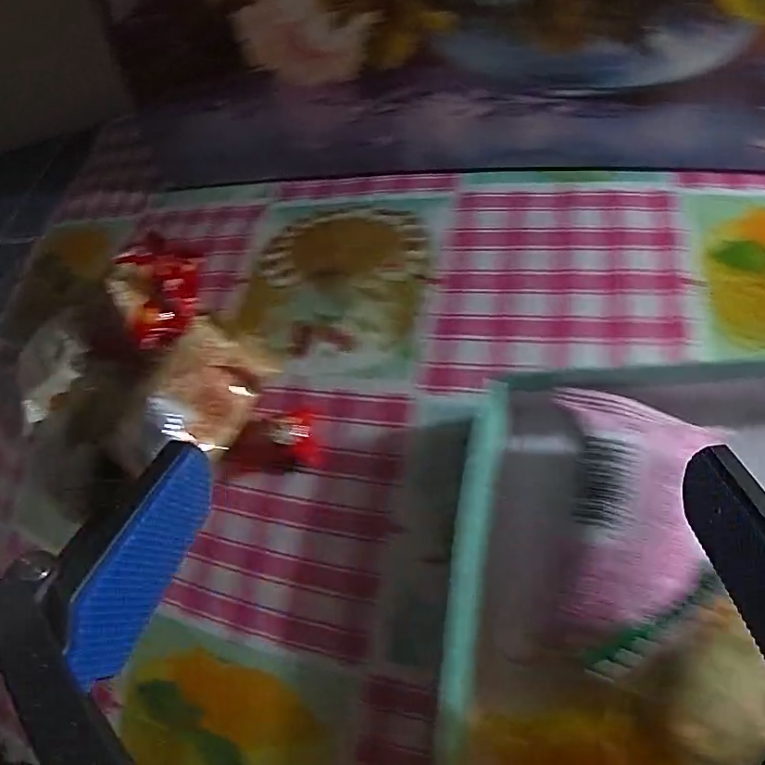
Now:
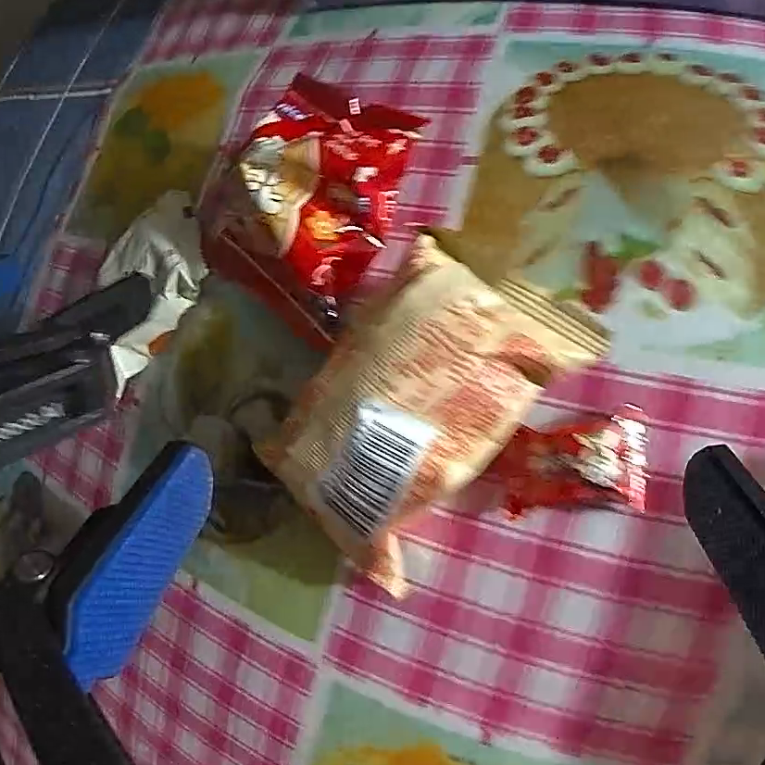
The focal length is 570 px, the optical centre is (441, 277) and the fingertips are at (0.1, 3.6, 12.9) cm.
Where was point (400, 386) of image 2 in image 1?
[171, 384]
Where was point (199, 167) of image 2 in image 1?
[89, 291]
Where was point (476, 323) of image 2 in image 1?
[213, 352]
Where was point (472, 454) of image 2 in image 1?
[217, 434]
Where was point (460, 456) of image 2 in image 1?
[209, 434]
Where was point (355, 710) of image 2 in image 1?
[155, 627]
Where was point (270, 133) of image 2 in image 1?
[127, 261]
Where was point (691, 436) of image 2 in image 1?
[349, 424]
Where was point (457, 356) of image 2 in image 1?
[201, 368]
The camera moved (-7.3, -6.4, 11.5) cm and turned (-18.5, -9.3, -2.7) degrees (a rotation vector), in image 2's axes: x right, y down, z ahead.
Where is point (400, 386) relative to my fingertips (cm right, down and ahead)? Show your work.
Same point in image 1: (171, 384)
Lens distortion: large, but it has little effect on this depth
Without the rotation = (171, 384) rotated by (18.5, 9.3, 2.7) degrees = (278, 187)
Shift in y = 187 − 386 = -199 px
Pixels from centre = 187 − 277 = -90 px
Depth = (focal length × move down − pixels from centre × move ahead) ÷ shift = (570 × (-6.4) − (-90) × 11.5) ÷ (-199) = (-3648 − (-1035)) ÷ (-199) = -2613 ÷ (-199) = 13.1 cm
Right of the camera = (x − centre x) × depth ÷ focal length = (400 − 441) × 13.1 ÷ 570 = -0.9 cm
Down from the camera = (y − centre y) × depth ÷ focal length = (386 − 277) × 13.1 ÷ 570 = 2.5 cm
From the fingertips = (right, down, depth) − fingertips = (-0.9, 2.5, 13.1) − (0.1, 3.6, 12.9) = (-1.0, -1.1, 0.2) cm
Between the fingers? maybe
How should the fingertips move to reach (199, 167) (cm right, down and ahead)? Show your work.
Same point in image 1: (89, 291)
Lens distortion: too large to triangulate
Depth by eye ≈ 25.5 cm
Right of the camera ≈ -11.7 cm
Down from the camera ≈ -5.4 cm
From the fingertips = (right, down, depth) − fingertips = (-11.7, -5.4, 25.5) − (0.1, 3.6, 12.9) = (-11.8, -9.0, 12.6) cm
Between the fingers? no
